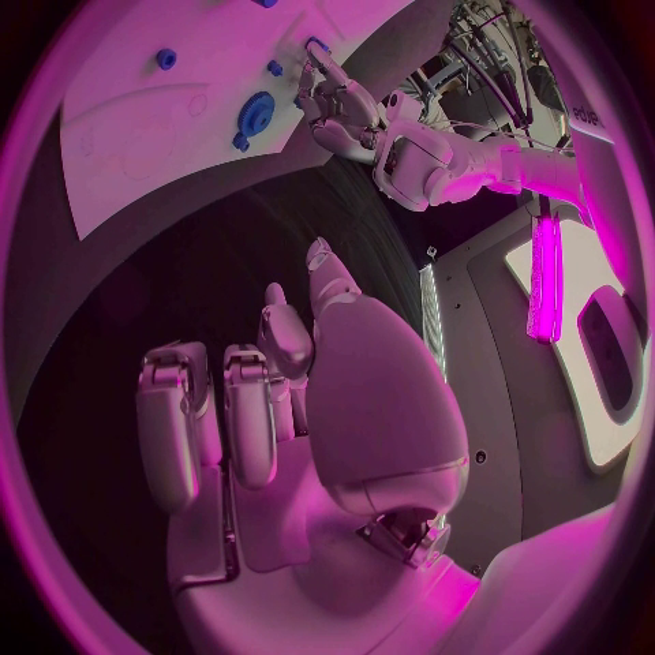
Question: Report the depth value at point column 463, row 283.
Answer: Looks like 181.0 cm.

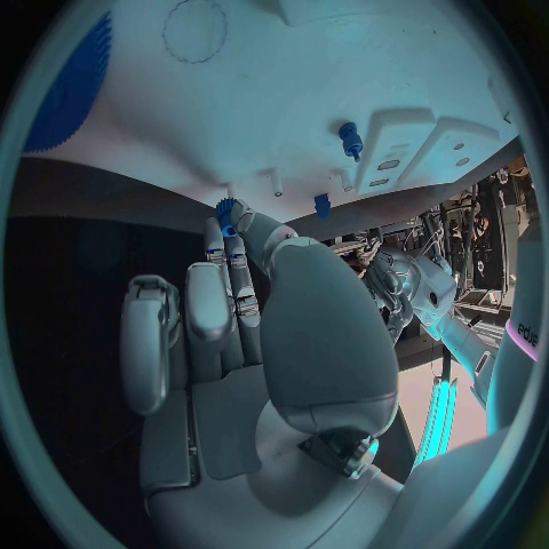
Question: Report the depth value at point column 302, row 158.
Answer: Looks like 11.2 cm.

